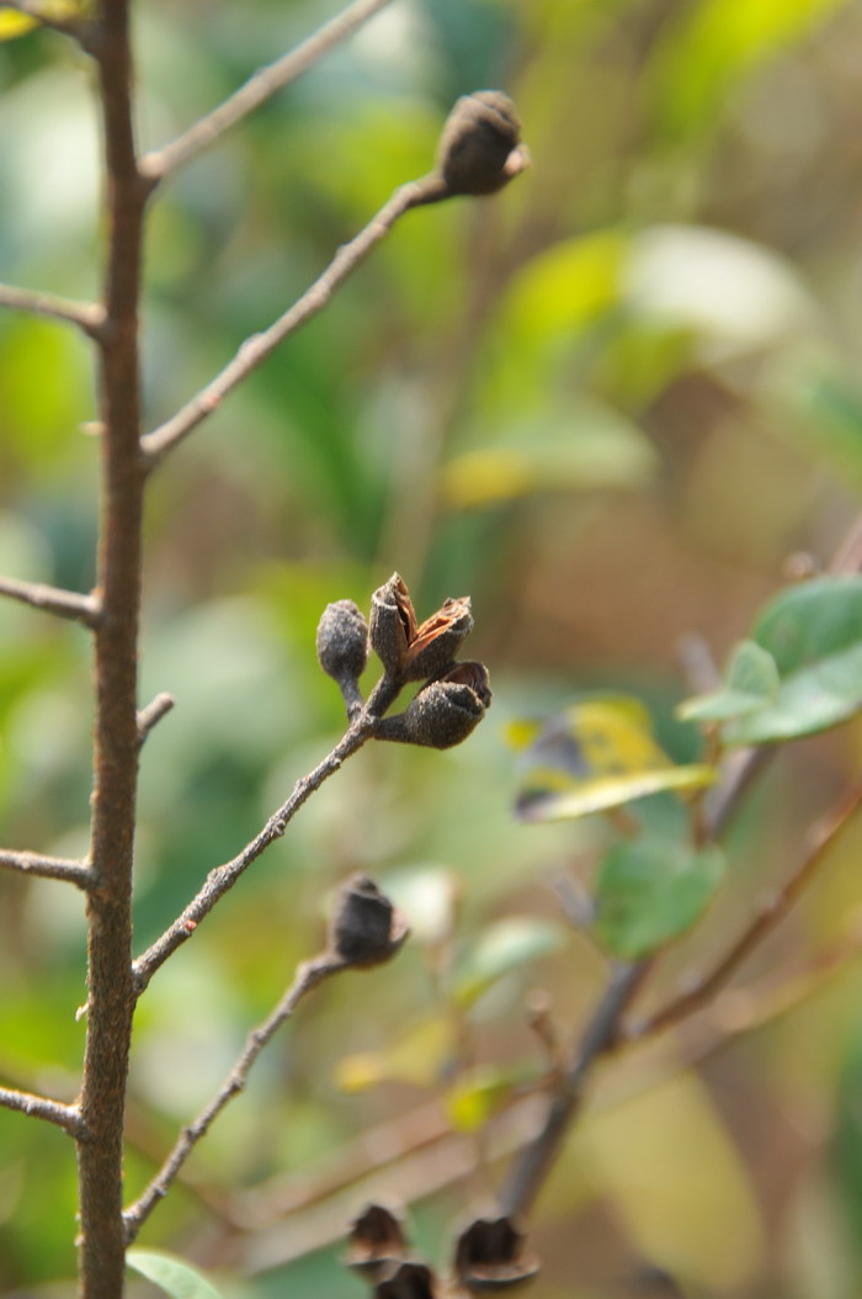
In this picture, how far from the camera is the thin twig near [257, 842]? Answer in inches. Number only.
5.4
What distance is the dried seed capsule near [441, 710] from the camera at? Answer in inches. Number only.
5.4
Which one is more distant from the lens: point [477, 152] or point [120, 317]?
point [477, 152]
How far are the dried seed capsule near [441, 710] and the thin twig near [257, 842] from each other? Answer in inches. Number only.
0.5
Say the depth of the small side branch near [288, 319]. Answer in inches. Number only.
5.5
is point [802, 642] nearer to camera compared to point [121, 704]
Yes or no?
no
Find the distance between the small side branch near [288, 319] and point [120, 317]. Answer in inches. Number only.
0.5
